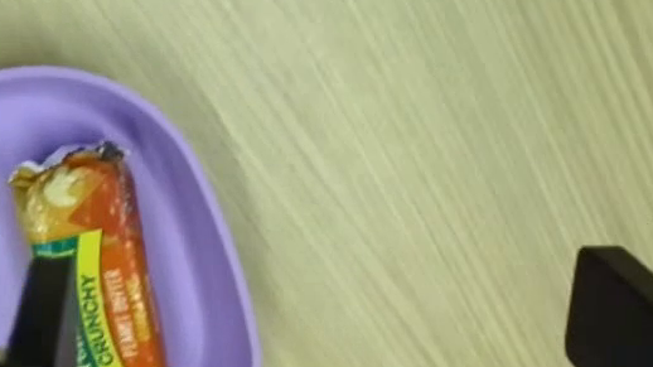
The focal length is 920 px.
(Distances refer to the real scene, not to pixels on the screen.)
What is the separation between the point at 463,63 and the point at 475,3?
0.024 meters

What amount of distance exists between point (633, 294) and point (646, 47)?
0.283m

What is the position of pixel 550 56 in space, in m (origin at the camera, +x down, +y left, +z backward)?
(-0.051, -0.087, -0.397)

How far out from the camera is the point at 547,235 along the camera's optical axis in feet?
1.388

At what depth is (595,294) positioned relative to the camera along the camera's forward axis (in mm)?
164

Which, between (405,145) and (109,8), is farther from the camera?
(405,145)

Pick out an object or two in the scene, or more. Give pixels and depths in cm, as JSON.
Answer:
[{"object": "orange crunchy granola bar", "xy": [129, 295], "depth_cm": 32.4}]

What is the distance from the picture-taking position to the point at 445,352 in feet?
1.380

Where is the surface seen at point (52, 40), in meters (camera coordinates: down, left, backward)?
(-0.051, 0.097, -0.317)

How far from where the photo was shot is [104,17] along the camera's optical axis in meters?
0.322

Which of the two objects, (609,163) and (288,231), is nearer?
(288,231)

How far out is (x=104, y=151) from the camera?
31.4 centimetres

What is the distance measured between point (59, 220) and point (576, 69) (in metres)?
0.221

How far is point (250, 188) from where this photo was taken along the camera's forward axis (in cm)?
36.2

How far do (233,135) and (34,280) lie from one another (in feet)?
0.712

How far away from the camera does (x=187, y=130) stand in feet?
1.133

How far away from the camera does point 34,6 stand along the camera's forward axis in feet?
1.022

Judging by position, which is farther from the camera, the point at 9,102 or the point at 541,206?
the point at 541,206
